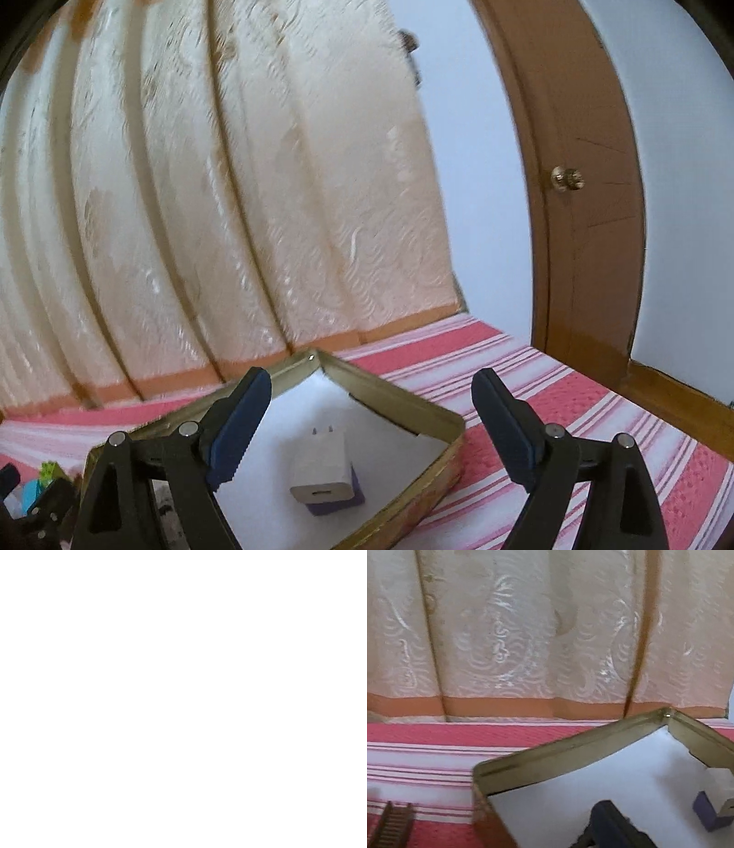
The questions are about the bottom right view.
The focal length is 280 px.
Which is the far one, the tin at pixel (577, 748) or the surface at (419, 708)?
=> The surface at (419, 708) is the more distant one.
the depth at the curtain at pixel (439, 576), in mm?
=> The camera is 288 mm from the curtain at pixel (439, 576).
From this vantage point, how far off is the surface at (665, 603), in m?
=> About 0.334 m from the camera.
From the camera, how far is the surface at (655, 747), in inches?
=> It's roughly 12.9 in from the lens.
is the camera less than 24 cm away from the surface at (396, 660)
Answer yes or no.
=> no
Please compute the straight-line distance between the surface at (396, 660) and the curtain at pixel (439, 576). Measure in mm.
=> Around 120 mm, point to point.
